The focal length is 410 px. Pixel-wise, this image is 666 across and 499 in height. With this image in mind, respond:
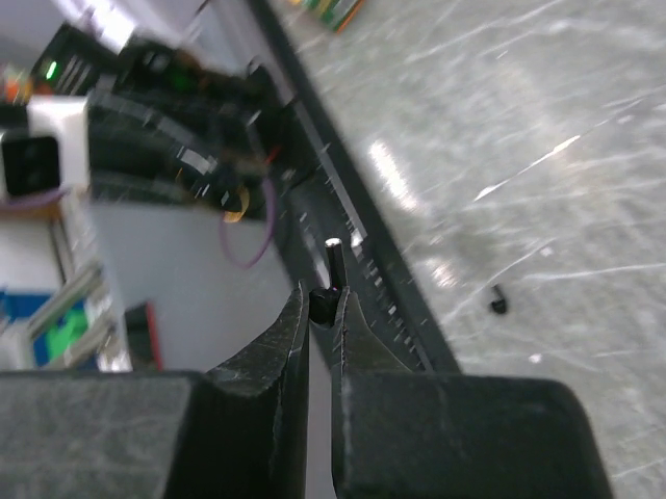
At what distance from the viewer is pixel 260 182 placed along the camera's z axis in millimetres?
237

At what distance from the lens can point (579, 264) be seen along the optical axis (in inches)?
15.47

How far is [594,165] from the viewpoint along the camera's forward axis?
39.3 centimetres

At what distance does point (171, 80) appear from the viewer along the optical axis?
38.5cm

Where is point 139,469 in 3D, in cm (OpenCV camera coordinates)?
(-1.4, 1.6, 2.9)

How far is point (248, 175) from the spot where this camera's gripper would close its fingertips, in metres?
0.112

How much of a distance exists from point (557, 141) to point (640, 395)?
0.249 metres

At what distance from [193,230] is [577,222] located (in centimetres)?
54.0

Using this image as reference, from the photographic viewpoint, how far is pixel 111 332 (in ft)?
2.342

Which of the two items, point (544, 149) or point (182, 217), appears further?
point (182, 217)

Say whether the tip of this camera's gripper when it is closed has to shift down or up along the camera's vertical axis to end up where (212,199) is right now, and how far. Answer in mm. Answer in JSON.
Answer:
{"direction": "up", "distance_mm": 46}

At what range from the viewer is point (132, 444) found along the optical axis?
30 millimetres

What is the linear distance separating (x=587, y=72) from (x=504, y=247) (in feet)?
0.629

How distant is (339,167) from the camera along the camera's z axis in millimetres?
538

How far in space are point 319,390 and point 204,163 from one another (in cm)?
22.8

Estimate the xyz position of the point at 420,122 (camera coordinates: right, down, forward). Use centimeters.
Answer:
(9.5, -14.9, 48.6)

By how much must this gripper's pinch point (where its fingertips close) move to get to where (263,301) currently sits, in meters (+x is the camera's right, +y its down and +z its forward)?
(-0.103, 0.059, 0.429)

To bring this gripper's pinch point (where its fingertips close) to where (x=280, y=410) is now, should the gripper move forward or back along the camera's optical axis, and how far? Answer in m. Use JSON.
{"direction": "back", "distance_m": 0.099}

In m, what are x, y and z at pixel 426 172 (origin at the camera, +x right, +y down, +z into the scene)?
(0.100, -0.088, 0.478)

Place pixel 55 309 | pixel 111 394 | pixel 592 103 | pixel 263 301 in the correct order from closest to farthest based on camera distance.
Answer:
pixel 111 394, pixel 592 103, pixel 263 301, pixel 55 309

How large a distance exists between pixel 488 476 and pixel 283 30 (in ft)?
2.229

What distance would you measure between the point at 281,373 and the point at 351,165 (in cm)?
47.3

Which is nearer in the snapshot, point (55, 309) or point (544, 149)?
point (544, 149)

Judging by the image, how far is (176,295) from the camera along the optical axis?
2.198 feet

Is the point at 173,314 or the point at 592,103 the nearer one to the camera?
the point at 592,103

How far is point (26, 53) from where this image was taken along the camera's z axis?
2.063 feet

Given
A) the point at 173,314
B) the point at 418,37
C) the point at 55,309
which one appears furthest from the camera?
the point at 55,309
